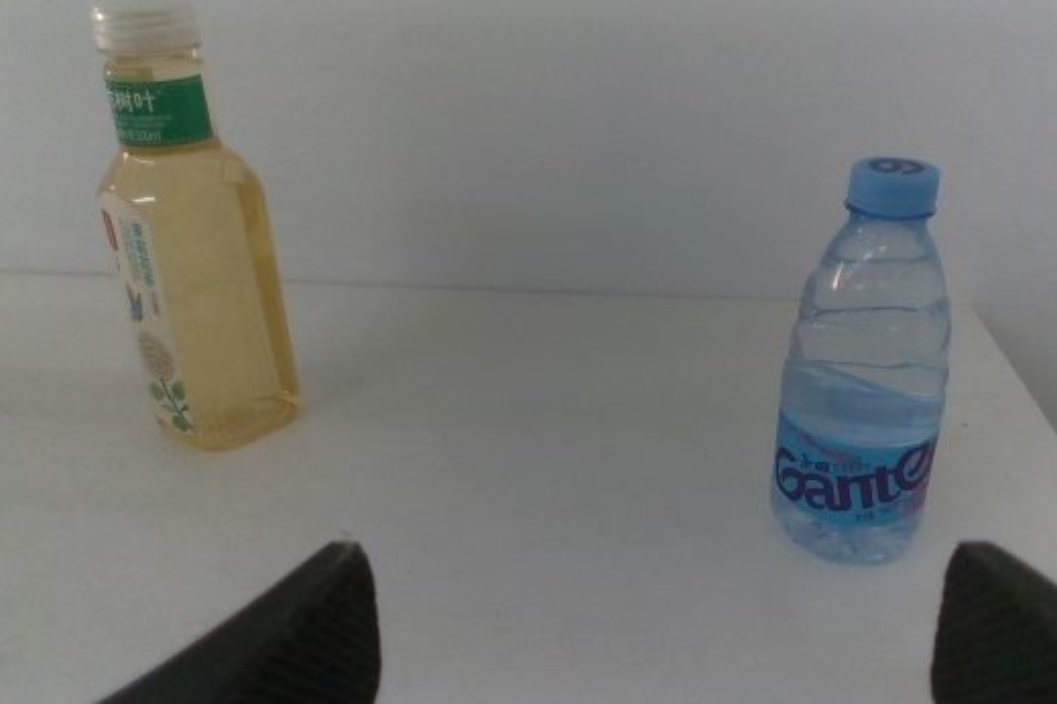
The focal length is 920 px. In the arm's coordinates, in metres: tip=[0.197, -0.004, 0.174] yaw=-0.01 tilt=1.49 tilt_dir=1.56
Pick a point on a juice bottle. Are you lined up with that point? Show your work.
Juice bottle: at (190, 267)
Going straight down, the gripper lands: below the picture
Offset right in the picture ≈ -0.192 m
Offset up in the picture ≈ 0.294 m
Picture right, in the arm's axes = (cos(yaw), sin(yaw)) = (cos(-0.01), sin(-0.01)) = (1.000, -0.010)
Picture up, in the arm's axes = (-sin(yaw), cos(yaw)) = (0.010, 1.000)
Move = offset right × picture right + offset up × picture up = -0.192 × (1.000, -0.010) + 0.294 × (0.010, 1.000) = (-0.189, 0.296) m
New position = tip + move = (0.197, -0.004) + (-0.189, 0.296) = (0.008, 0.292) m
Distance to move = √((-0.189)² + 0.296²) = 0.351 m
Lined up (within 0.02 m)? 0.351 ≥ 0.02, so no
